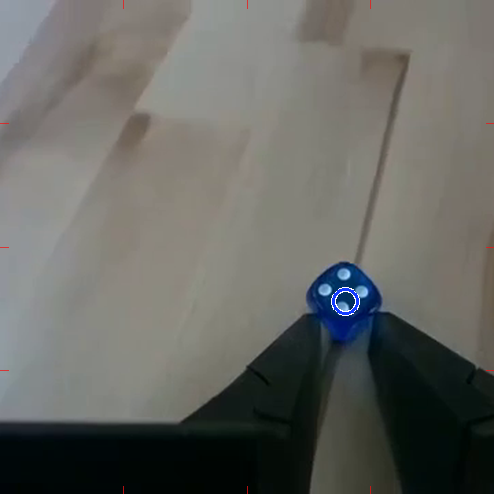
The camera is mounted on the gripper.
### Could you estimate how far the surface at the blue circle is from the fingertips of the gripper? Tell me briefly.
0.009m away.

